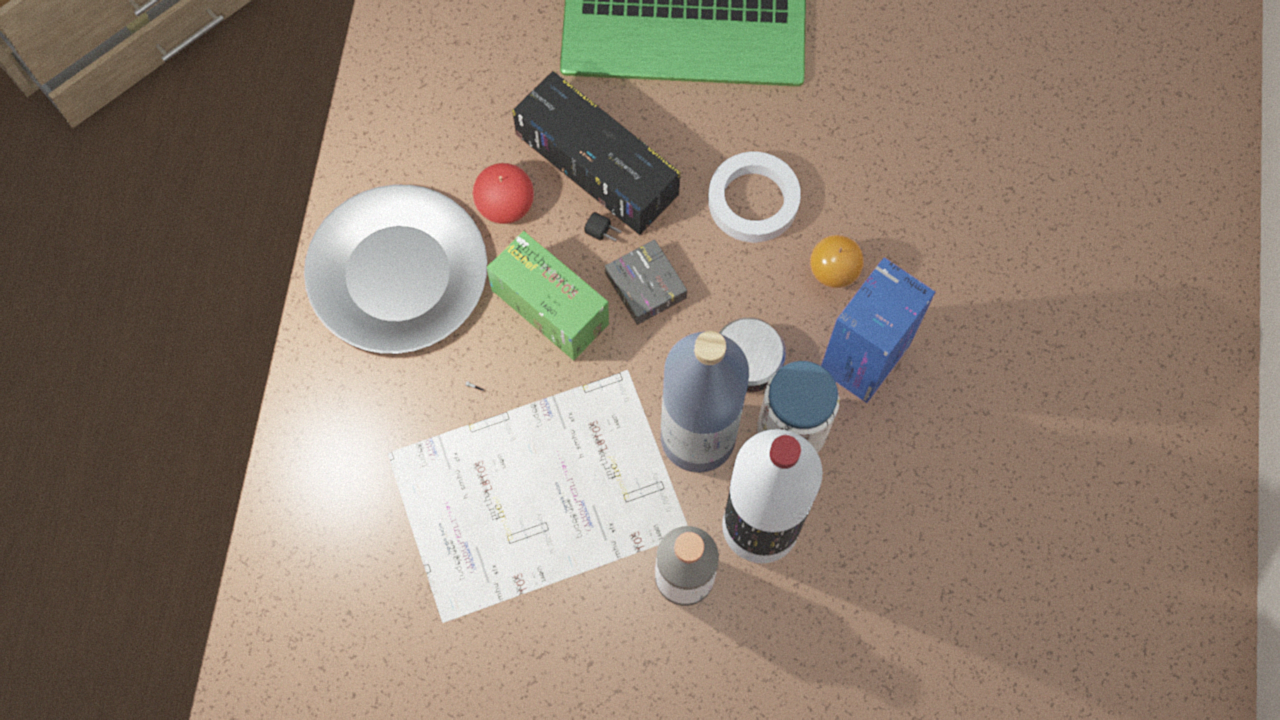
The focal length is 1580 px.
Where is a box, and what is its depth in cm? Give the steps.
Pixel: (596, 152)
Edge pixels: (527, 95), (665, 208)
Apparent size = sqrt((665 - 527)^2 + (208 - 95)^2) = 178 px
Actual size: about 21.7 cm
Depth = focal length * actual size / apparent size = 1580 * 21.7 / 178 = 192.6 cm
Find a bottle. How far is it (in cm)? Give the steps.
Pixel: (686, 565)
Edge pixels: (656, 564), (716, 568)
Apparent size = sqrt((716 - 656)^2 + (568 - 564)^2) = 60 px
Actual size: about 6.4 cm
Depth = focal length * actual size / apparent size = 1580 * 6.4 / 60 = 168.5 cm
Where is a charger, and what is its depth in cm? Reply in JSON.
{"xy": [599, 227], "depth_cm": 190.2}
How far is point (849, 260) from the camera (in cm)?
185.6
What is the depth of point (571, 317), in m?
1.809
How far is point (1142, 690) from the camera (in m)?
1.745
